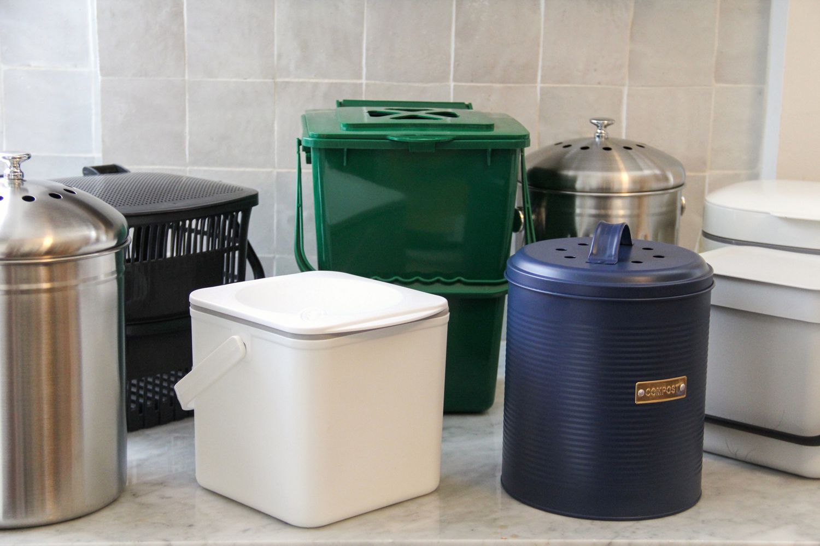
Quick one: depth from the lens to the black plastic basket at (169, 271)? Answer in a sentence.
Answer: Along the camera's viewing axis, the black plastic basket at (169, 271) is 50.9in out.
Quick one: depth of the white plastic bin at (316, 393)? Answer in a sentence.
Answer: Along the camera's viewing axis, the white plastic bin at (316, 393) is 43.5in out.
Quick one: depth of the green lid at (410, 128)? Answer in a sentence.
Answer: Along the camera's viewing axis, the green lid at (410, 128) is 51.6in out.
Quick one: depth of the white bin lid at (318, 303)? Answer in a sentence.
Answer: Along the camera's viewing axis, the white bin lid at (318, 303) is 48.7in out.
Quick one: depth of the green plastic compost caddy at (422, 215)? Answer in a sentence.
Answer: Along the camera's viewing axis, the green plastic compost caddy at (422, 215) is 51.7in out.
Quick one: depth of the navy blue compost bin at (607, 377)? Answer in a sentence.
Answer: Along the camera's viewing axis, the navy blue compost bin at (607, 377) is 44.5in out.
